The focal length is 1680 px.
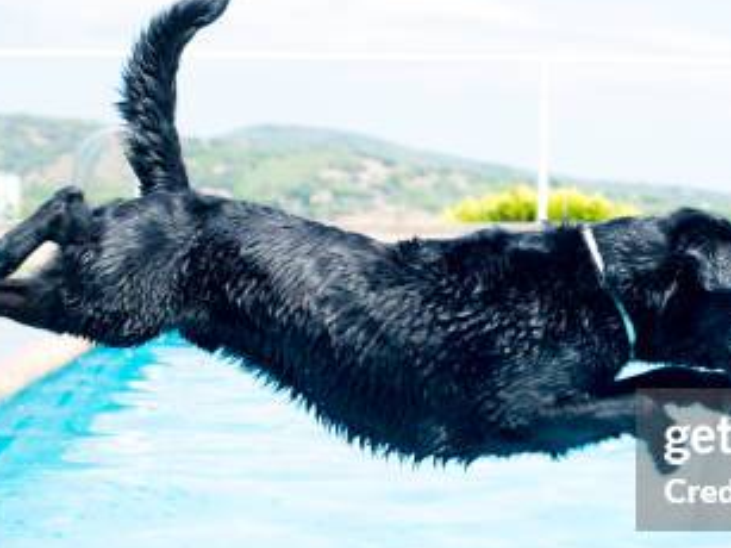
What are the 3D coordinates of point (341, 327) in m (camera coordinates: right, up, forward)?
(-0.04, -0.10, 3.05)

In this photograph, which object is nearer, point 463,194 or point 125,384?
point 125,384

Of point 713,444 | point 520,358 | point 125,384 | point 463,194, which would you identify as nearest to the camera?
point 520,358

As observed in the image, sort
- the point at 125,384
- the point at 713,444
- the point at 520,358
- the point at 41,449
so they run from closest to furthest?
the point at 520,358 → the point at 713,444 → the point at 41,449 → the point at 125,384

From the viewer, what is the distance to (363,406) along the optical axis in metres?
3.13

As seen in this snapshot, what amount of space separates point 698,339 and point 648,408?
0.22 meters

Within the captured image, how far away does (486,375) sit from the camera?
9.82 ft

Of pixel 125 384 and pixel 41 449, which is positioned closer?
pixel 41 449

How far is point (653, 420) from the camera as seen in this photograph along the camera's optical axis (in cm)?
291

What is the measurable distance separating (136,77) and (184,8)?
0.16 meters

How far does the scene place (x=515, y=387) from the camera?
294 centimetres

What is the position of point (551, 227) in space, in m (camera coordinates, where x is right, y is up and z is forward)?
(0.35, 0.09, 3.18)

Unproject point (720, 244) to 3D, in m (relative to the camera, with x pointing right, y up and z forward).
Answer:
(0.64, 0.05, 2.98)

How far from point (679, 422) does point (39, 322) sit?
1256 mm

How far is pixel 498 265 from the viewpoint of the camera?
305cm

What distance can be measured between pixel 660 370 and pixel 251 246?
31.4 inches

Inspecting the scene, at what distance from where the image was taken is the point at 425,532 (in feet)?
13.5

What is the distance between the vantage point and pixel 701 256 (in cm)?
295

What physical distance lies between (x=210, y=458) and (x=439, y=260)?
210 cm

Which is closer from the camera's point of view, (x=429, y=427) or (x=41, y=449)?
(x=429, y=427)

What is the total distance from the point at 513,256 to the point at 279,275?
428 mm

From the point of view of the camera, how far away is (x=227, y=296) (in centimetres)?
312

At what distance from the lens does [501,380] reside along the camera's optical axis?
2.96 m
